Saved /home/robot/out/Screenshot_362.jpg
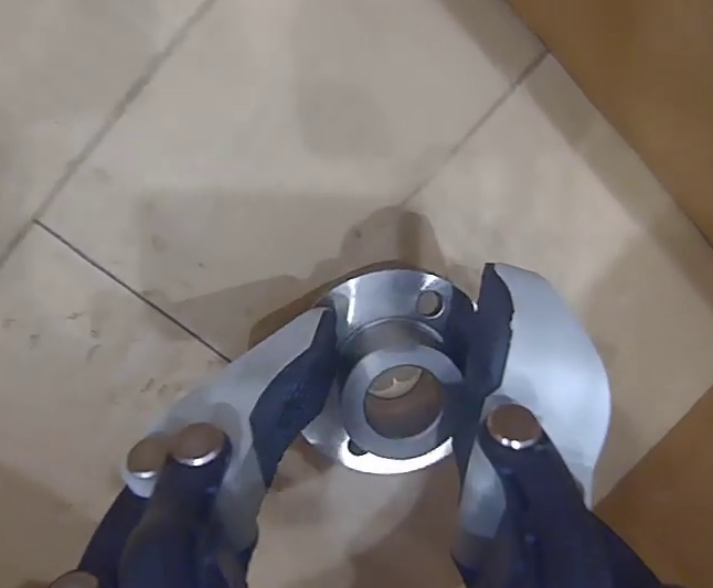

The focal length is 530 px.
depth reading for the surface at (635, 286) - 14.4 centimetres.
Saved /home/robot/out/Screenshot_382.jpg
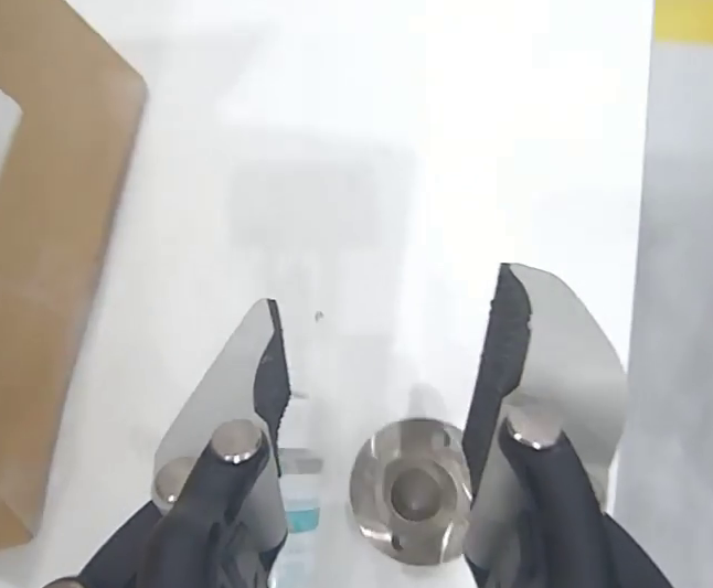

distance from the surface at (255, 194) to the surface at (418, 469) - 14.8 centimetres.
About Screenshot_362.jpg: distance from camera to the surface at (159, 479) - 8.4 centimetres.
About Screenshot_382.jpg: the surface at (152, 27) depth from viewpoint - 29.6 centimetres.
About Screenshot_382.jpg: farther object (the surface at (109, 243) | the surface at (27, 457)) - The surface at (109, 243).
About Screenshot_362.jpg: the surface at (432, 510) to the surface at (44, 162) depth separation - 3.4 centimetres.
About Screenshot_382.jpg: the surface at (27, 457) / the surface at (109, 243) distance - 10.7 centimetres.
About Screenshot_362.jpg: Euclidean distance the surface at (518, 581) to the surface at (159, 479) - 5.6 centimetres.
